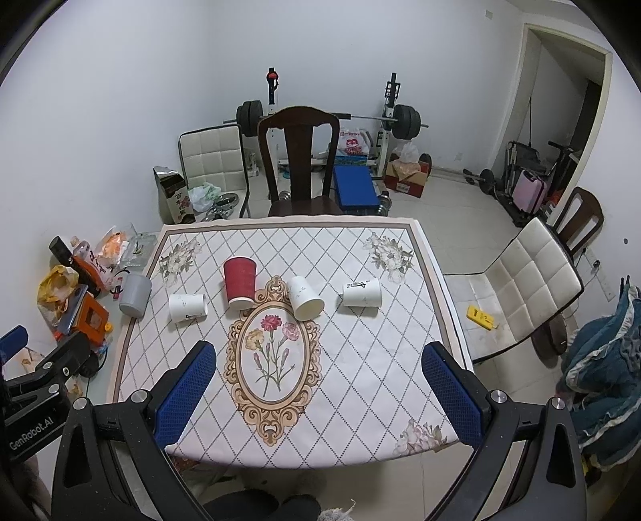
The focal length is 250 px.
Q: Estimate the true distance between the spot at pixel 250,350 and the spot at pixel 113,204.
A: 86.0 cm
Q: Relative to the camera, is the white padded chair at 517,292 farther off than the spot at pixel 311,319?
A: yes
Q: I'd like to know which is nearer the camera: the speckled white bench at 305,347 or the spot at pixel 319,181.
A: not in frame
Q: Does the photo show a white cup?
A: yes
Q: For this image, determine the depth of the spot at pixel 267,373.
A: 50.4 cm
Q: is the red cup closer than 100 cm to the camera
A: yes
